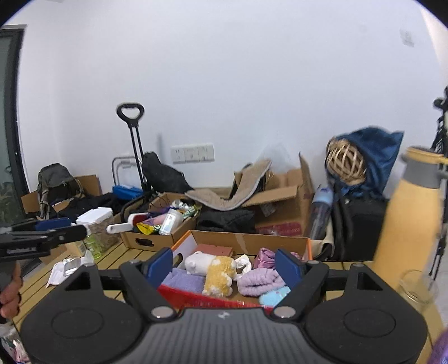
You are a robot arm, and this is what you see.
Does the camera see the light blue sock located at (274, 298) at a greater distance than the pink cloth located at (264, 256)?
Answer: No.
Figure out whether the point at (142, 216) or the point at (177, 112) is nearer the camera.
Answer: The point at (142, 216).
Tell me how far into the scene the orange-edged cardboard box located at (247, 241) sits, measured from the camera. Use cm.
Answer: 53.6 centimetres.
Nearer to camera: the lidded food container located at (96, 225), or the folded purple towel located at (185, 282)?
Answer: The folded purple towel.
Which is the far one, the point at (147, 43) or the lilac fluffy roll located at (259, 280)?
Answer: The point at (147, 43).
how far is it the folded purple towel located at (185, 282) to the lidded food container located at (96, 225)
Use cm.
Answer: 39.2 centimetres.
